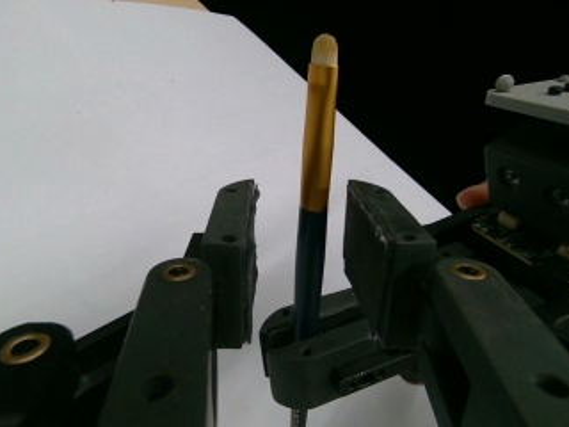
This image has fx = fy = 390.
| distance the surface at (x=511, y=235) to the brush located at (x=317, y=161) (centimetres) | 10.1 |
| measured depth of the brush located at (x=317, y=161) (centimetres) | 8.5 |
| the surface at (x=249, y=267) depth (from camera) (centimetres) | 8.7 |
